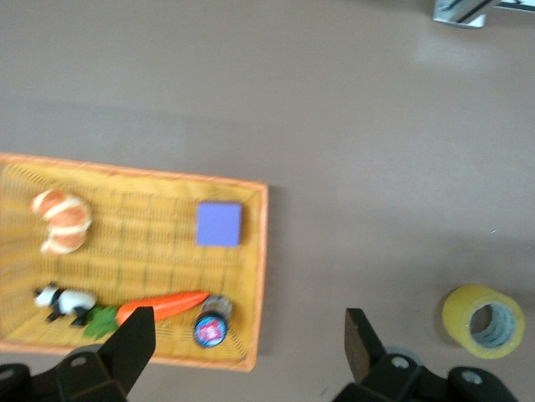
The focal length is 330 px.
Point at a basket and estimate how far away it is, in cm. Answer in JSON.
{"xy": [140, 251], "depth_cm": 52.8}
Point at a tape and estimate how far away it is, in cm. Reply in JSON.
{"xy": [500, 338], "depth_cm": 53.2}
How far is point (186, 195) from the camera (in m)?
0.515
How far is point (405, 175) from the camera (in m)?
0.545
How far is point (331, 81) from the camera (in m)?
0.528
